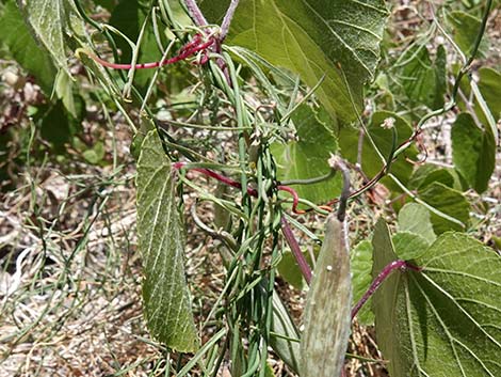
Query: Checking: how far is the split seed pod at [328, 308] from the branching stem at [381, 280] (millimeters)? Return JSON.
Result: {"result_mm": 80}
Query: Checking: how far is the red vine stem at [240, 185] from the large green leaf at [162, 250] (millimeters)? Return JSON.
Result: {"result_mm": 63}
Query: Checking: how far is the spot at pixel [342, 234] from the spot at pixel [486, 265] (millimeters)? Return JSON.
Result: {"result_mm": 101}
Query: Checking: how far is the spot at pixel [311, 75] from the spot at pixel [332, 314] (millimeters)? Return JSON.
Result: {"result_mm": 138}
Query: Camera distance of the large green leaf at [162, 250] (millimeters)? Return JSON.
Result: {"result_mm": 483}
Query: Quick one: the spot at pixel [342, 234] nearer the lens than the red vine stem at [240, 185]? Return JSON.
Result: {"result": true}
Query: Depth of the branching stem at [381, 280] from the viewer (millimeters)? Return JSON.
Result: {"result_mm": 529}
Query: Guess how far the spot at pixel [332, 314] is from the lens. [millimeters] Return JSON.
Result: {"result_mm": 454}
